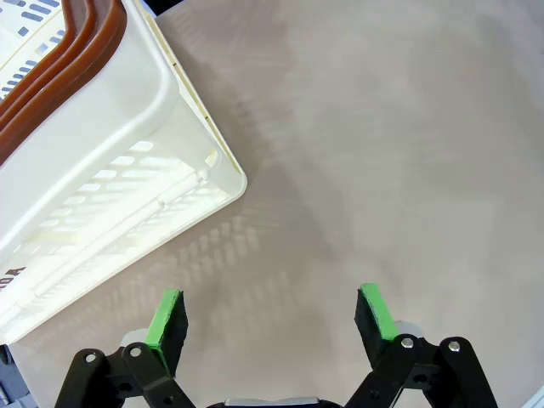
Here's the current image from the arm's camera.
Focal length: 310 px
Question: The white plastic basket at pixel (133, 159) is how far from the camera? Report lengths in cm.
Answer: 12.6 cm.

